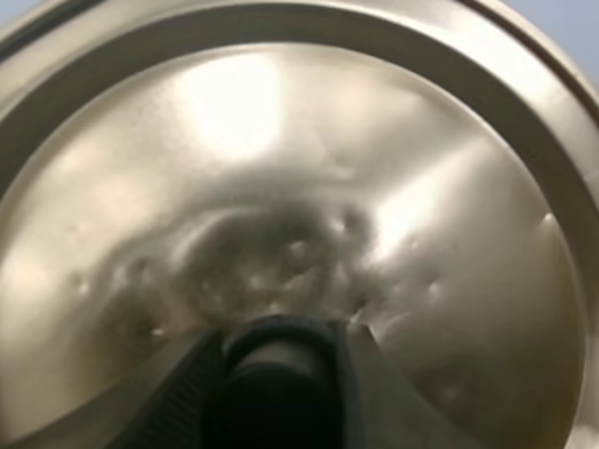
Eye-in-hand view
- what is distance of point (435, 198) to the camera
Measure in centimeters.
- ~12.8 cm.
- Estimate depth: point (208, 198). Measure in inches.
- ~5.2 in.
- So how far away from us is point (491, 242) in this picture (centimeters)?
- ~12.9 cm.
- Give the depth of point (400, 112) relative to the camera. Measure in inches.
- ~5.0 in.
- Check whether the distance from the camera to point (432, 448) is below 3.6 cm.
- No.
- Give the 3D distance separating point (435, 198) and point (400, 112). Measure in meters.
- ~0.019 m.
